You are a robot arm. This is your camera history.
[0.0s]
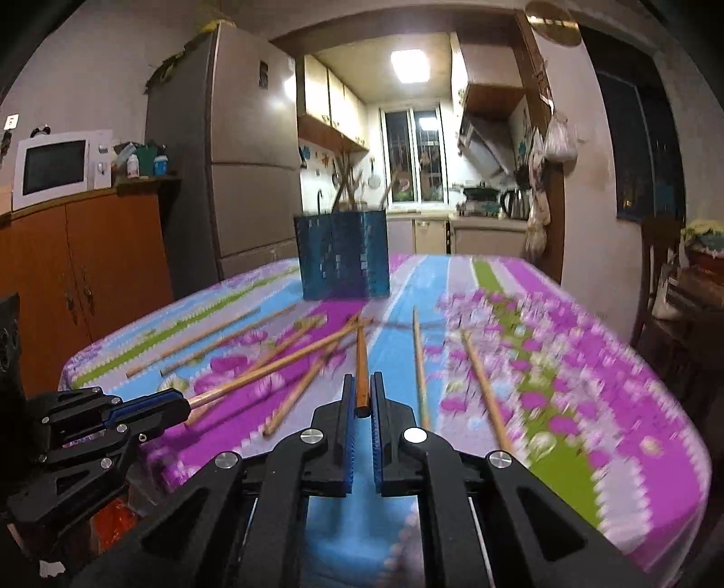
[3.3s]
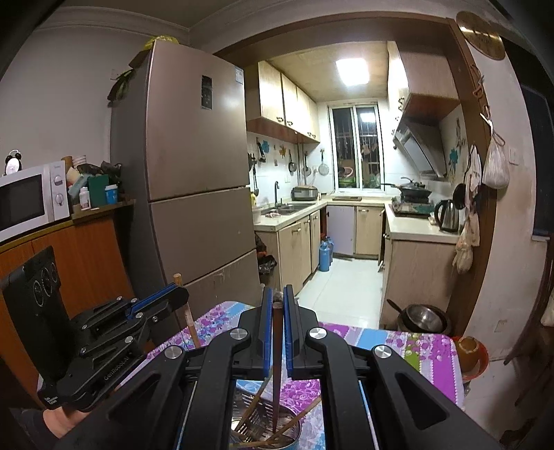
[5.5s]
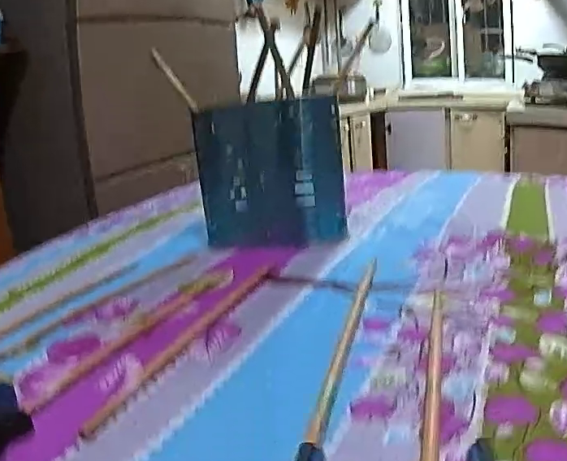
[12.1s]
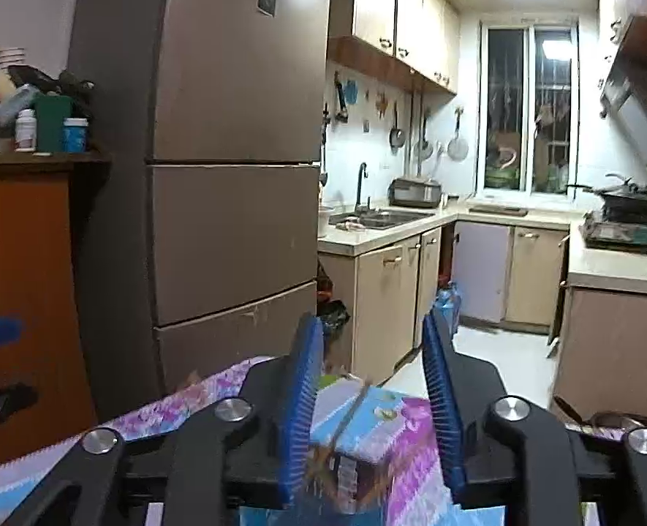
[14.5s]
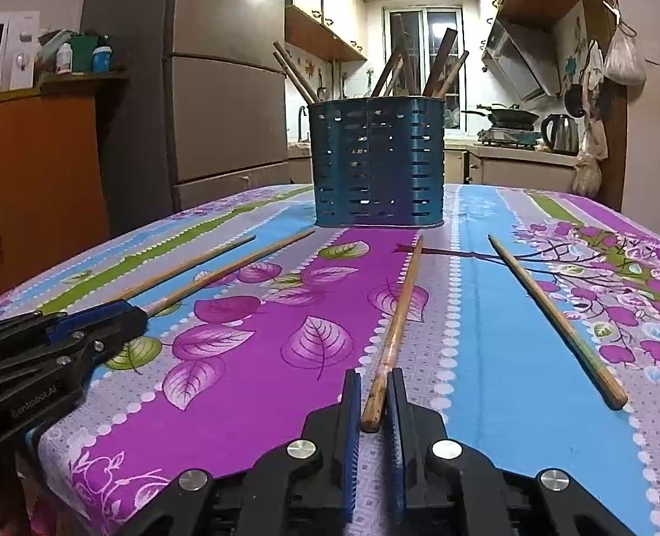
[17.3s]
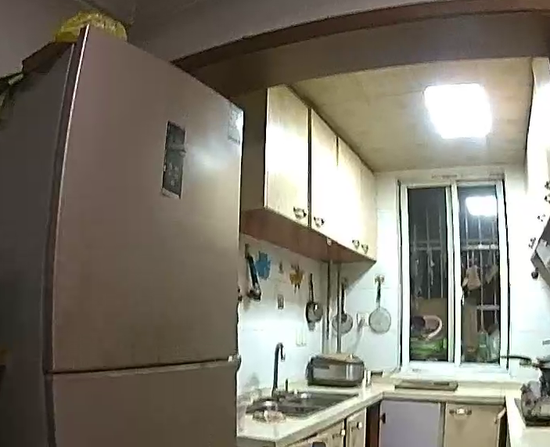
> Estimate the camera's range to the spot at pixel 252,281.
2.59 meters
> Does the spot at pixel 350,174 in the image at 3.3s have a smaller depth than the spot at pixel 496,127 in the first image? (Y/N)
N
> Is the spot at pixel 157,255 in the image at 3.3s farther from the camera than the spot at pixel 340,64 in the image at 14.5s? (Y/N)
N
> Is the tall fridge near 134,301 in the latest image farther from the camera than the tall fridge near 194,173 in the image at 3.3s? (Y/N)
Y
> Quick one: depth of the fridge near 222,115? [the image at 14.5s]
0.94 meters
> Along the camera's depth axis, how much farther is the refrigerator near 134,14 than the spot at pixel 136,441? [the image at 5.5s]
0.83 meters
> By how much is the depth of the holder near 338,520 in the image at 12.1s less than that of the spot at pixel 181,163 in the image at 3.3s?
0.40 meters
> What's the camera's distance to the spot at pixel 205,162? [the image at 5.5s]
0.48 meters
